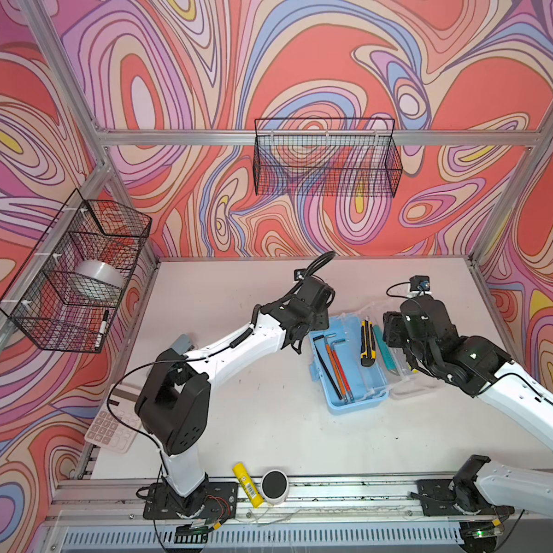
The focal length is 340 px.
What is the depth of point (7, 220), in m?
0.65
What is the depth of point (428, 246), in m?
1.26
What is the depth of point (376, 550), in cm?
69.8
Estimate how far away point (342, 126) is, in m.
0.94
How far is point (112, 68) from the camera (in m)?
0.81
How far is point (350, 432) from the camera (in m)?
0.85
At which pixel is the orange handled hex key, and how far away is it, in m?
(346, 391), 0.910 m
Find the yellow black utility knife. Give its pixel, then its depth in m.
(368, 356), 0.881 m
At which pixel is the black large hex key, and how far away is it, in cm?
(316, 339), 101.4 cm
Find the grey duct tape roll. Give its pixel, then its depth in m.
(101, 270), 0.755 m
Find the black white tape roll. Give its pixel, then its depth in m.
(274, 483), 0.724 m
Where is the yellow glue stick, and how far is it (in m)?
(256, 498), 0.732 m
